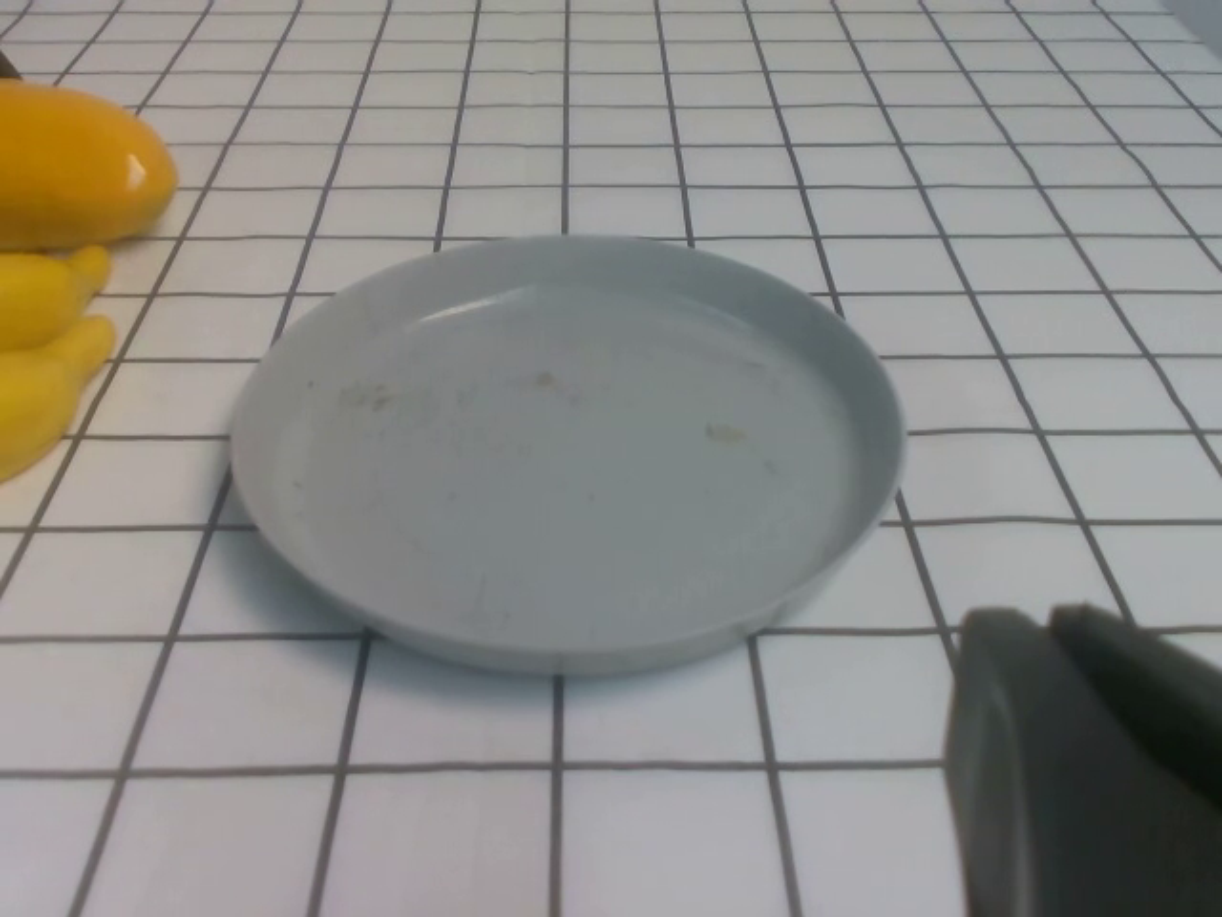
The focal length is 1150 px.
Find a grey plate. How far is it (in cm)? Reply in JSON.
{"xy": [573, 442], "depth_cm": 35.8}
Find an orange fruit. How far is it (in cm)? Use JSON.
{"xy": [79, 163], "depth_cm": 41.6}
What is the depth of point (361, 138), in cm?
52.2
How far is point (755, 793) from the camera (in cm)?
26.6
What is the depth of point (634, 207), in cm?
47.8
